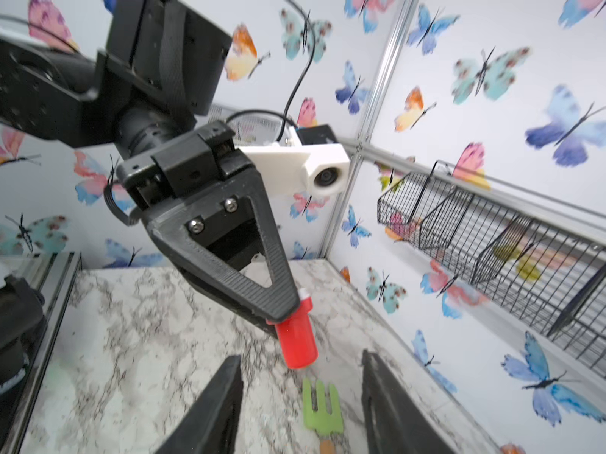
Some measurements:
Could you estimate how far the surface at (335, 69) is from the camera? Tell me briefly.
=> Maybe 0.712 m.
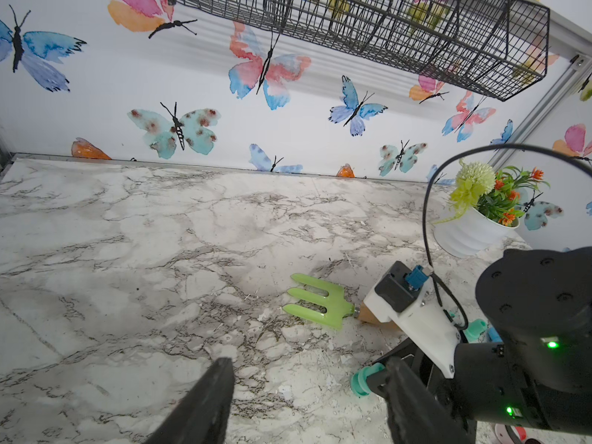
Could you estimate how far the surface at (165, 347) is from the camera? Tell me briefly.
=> Maybe 0.292 m.
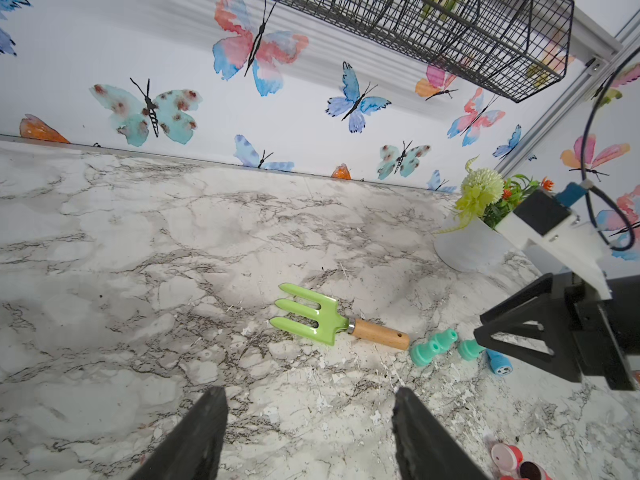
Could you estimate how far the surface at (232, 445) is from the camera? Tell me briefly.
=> Maybe 0.249 m.
